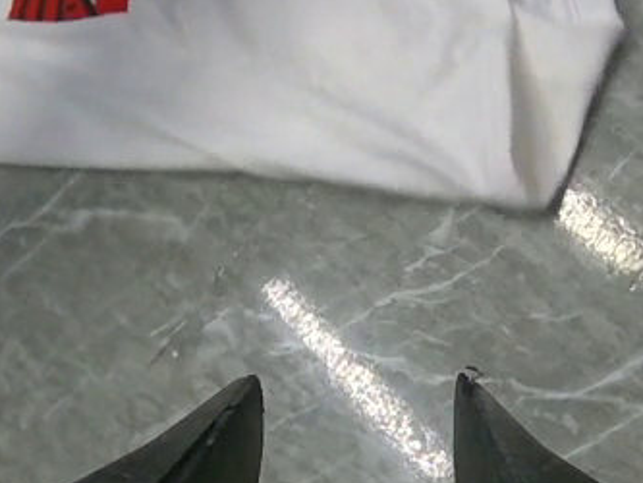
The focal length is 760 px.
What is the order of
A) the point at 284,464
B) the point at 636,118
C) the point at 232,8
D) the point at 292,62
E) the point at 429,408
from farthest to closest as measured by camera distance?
the point at 232,8
the point at 292,62
the point at 284,464
the point at 429,408
the point at 636,118

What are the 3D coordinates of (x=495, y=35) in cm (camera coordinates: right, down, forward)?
(8.6, -10.0, 37.5)

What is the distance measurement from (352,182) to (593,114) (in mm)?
126

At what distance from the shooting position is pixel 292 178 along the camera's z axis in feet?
1.394

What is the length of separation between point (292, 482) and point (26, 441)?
0.207 metres

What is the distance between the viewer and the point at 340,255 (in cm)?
40.0

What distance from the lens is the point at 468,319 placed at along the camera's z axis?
359mm

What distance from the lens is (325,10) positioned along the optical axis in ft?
1.408

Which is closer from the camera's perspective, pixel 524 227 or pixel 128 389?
pixel 524 227

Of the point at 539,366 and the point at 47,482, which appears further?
the point at 47,482

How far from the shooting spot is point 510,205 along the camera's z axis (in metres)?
0.356

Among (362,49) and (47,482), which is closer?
(362,49)

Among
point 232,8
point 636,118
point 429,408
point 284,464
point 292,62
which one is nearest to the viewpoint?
point 636,118

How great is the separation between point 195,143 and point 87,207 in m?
0.094

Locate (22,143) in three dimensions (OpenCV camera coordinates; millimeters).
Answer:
(-205, -66, 547)

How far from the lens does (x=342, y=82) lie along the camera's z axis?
0.414 m

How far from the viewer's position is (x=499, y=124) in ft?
1.198

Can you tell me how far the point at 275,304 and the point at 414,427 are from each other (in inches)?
4.13

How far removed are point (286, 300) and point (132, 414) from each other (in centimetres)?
12.7

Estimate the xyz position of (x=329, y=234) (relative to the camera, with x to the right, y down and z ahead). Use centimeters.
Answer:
(0.5, -0.3, 40.6)

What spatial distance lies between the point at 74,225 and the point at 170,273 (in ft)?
0.298

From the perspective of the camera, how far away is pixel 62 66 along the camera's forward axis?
537 millimetres

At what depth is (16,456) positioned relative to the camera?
50.3 cm
